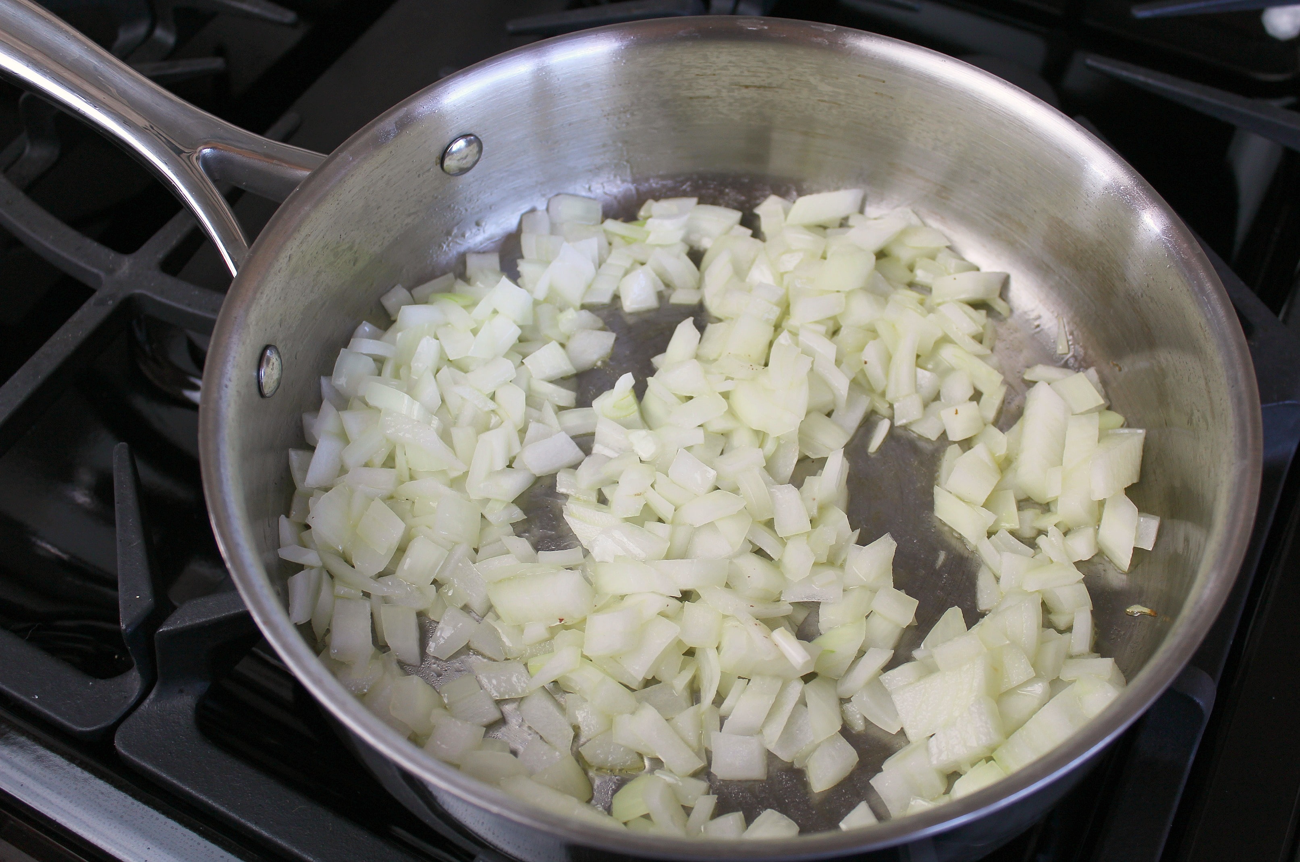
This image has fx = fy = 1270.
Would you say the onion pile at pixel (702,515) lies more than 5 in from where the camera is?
Yes
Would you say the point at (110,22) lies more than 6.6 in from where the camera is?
Yes
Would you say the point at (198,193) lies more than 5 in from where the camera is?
Yes
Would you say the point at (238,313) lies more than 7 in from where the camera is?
Yes
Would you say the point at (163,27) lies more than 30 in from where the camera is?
No
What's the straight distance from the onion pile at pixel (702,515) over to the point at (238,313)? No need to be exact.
Around 11 cm
